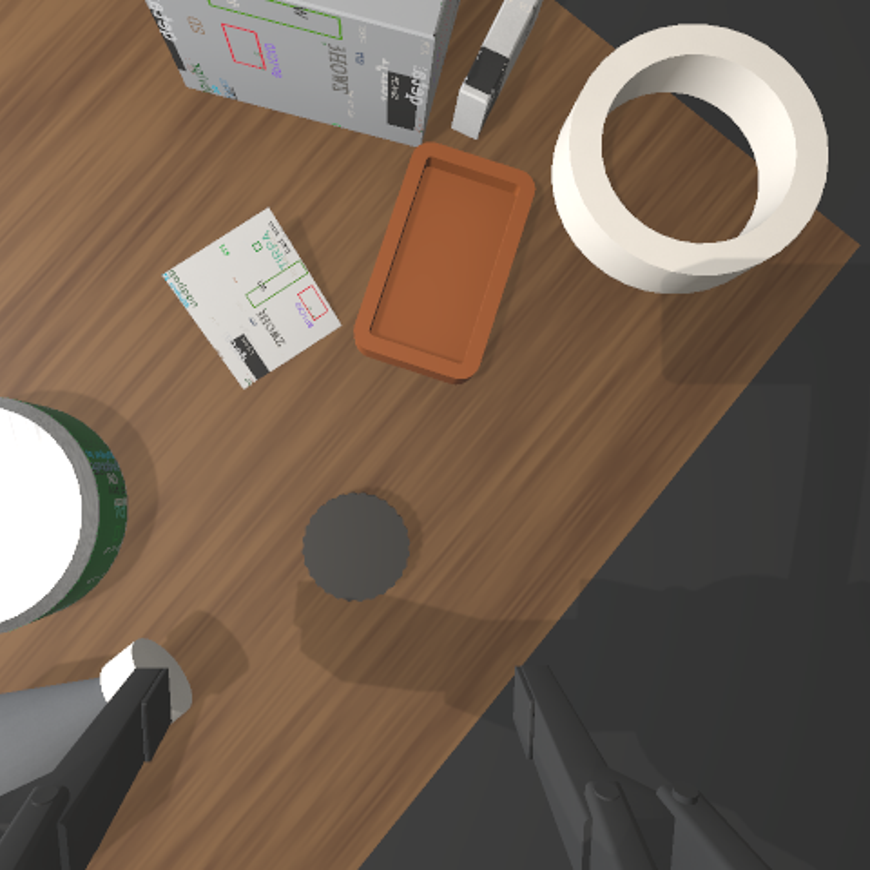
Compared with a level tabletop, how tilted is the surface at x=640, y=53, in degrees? 0°.
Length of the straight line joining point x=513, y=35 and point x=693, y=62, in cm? 7.4 cm.
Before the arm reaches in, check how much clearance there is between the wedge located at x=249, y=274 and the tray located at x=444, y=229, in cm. 0.7 cm.
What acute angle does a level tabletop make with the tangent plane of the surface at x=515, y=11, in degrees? 0°.
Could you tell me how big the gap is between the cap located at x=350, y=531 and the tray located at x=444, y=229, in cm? 5.3 cm.
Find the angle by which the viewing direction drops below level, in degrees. 83°.
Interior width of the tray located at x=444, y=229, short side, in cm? 3.9 cm.
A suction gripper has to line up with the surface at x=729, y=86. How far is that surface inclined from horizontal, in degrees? 90°.
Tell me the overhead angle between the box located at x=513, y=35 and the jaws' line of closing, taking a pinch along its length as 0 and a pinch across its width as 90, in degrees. 64°.
